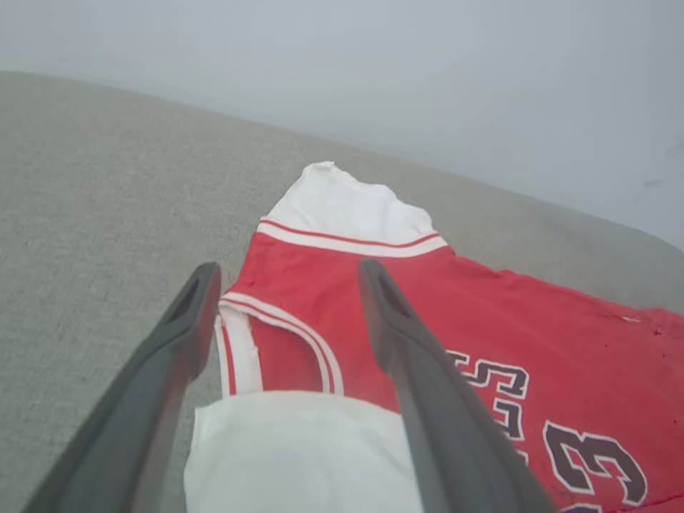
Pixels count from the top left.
Q: depth from camera for the spot at pixel (23, 495)
Options: 14.0 cm | 21.2 cm
A: 14.0 cm
Q: How far off is the spot at pixel (517, 288) from whoever took this picture?
Options: 17.5 cm | 34.6 cm | 4.4 cm | 8.8 cm
A: 34.6 cm
Q: Does the spot at pixel (334, 63) lie farther from the camera than the spot at pixel (283, 199)?
Options: Yes | No
A: Yes
Q: The spot at pixel (520, 136) or the spot at pixel (376, 28), farther from camera?
Options: the spot at pixel (376, 28) | the spot at pixel (520, 136)
A: the spot at pixel (520, 136)
Q: What's the distance to the spot at pixel (199, 94) from the camera position?
Options: 87.9 cm | 34.9 cm | 55.3 cm | 22.0 cm
A: 55.3 cm
